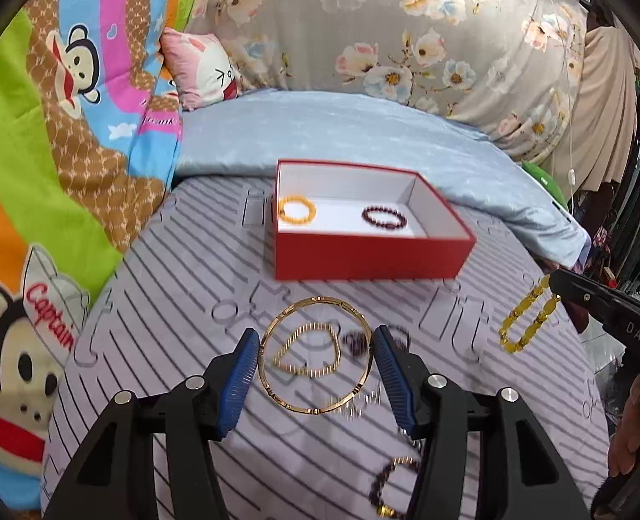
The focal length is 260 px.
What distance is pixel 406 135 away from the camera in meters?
0.71

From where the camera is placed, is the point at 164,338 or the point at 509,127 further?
the point at 509,127

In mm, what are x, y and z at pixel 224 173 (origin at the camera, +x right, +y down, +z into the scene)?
(-167, -153, 419)

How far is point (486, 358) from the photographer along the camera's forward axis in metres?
0.22

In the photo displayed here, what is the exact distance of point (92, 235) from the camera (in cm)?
24.1

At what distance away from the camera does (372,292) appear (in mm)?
276

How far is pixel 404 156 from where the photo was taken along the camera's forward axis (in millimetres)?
534

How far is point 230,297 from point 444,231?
28.6 centimetres

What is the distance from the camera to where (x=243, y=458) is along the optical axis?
142 mm

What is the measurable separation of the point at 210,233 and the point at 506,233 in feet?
1.77

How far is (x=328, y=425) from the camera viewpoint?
0.563ft

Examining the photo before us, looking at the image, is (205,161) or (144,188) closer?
(144,188)

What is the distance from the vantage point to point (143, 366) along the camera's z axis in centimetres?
17.5

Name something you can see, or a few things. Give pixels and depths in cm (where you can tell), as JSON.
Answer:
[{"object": "red box", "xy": [373, 260], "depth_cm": 26.4}, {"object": "thin gold bangle", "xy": [327, 301]}, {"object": "dark red bead bracelet", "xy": [384, 218]}, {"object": "gold charm", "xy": [385, 511]}, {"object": "orange bead bracelet", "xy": [297, 209]}]

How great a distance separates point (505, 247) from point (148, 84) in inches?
35.14

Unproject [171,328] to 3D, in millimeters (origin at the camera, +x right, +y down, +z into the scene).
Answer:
(-139, 63, 209)

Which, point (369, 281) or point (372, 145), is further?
point (372, 145)

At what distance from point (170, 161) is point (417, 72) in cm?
109.4
